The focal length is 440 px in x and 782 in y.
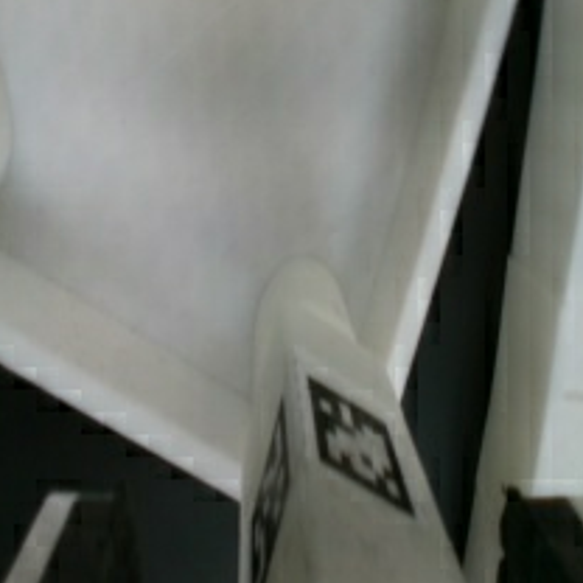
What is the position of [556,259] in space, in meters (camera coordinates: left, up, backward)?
(-0.082, 0.006, -0.138)

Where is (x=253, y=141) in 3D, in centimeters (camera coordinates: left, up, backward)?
(1.2, 2.8, -14.5)

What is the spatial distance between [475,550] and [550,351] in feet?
0.196

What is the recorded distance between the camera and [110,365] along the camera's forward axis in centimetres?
13.8

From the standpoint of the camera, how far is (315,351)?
111 mm

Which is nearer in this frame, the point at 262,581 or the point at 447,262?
the point at 262,581

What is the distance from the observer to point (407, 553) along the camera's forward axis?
0.251 ft

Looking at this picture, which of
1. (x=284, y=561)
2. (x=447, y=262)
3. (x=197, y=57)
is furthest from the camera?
(x=447, y=262)

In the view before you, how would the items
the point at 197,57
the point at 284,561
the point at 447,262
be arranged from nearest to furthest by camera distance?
the point at 284,561, the point at 197,57, the point at 447,262

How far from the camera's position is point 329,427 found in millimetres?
90

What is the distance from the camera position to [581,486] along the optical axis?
14.4 centimetres

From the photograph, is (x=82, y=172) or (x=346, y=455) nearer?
(x=346, y=455)

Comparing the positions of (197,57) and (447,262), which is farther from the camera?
(447,262)

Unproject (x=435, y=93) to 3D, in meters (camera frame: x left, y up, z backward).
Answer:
(-0.046, 0.035, -0.141)

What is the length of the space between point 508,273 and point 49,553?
0.150 metres

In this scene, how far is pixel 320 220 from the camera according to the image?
0.151 metres

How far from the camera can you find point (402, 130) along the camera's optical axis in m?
0.147

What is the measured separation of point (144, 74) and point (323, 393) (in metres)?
0.084

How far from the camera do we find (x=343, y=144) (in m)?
0.147

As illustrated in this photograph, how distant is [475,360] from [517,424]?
0.020 m

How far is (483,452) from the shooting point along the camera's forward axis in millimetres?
172

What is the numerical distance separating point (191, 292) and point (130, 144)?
0.034 m

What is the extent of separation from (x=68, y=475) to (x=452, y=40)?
15.7 cm
